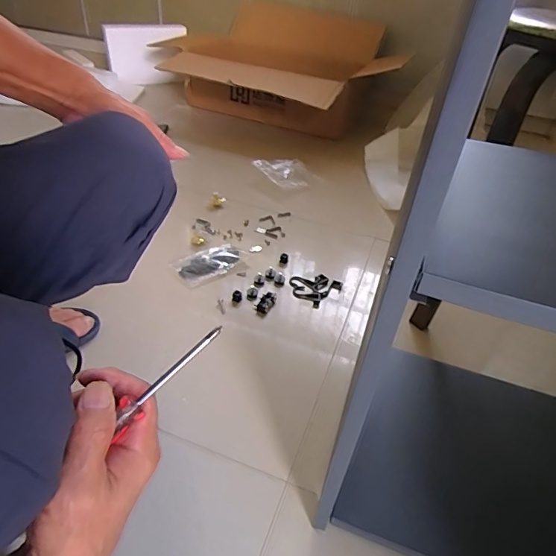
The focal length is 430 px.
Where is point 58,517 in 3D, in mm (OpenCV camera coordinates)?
(-120, 131, 234)

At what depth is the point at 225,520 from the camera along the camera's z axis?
48.6 centimetres

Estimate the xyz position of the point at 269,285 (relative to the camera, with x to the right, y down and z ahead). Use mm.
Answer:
(-16, 15, 799)

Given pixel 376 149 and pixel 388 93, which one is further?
pixel 388 93

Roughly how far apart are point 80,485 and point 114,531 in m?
0.04

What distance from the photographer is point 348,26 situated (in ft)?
5.13

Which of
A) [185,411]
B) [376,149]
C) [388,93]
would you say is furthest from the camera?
[388,93]

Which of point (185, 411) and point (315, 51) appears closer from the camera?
point (185, 411)

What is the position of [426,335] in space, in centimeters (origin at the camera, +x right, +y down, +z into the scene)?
(25.7, 10.0, 74.0)

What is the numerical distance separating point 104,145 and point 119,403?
244 millimetres

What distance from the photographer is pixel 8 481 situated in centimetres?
18.9

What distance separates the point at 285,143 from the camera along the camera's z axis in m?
1.37

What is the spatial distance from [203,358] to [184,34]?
1434 mm

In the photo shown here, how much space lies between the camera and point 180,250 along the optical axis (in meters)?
0.85

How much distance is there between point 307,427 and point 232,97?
121.4cm

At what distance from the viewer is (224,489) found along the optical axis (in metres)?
0.51

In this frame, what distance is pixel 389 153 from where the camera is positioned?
4.077 feet

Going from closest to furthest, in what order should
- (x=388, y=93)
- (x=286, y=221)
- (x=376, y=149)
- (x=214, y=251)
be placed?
(x=214, y=251) < (x=286, y=221) < (x=376, y=149) < (x=388, y=93)

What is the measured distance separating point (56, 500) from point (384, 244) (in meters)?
0.83

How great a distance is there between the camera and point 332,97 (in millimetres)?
1234

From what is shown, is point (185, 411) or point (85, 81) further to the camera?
point (185, 411)

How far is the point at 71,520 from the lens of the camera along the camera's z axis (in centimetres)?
23.4

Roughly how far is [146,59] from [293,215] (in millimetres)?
1052
